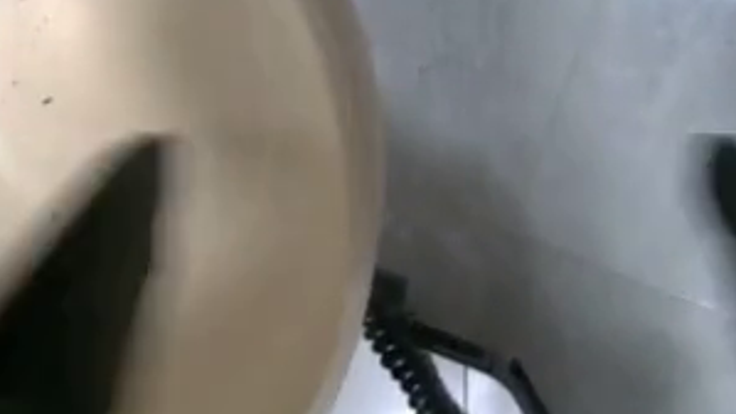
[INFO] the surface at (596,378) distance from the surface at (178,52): 61.5 centimetres
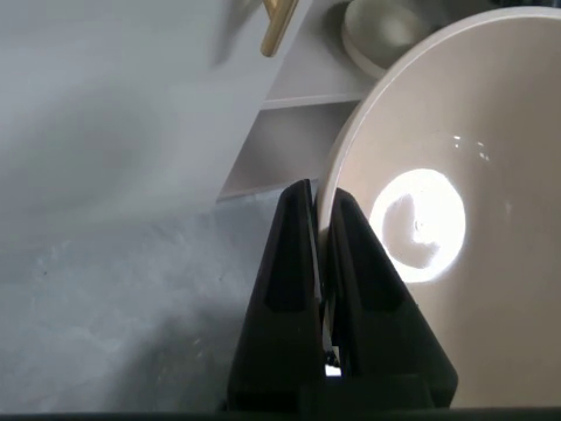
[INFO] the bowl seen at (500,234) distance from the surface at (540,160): 3.7 centimetres
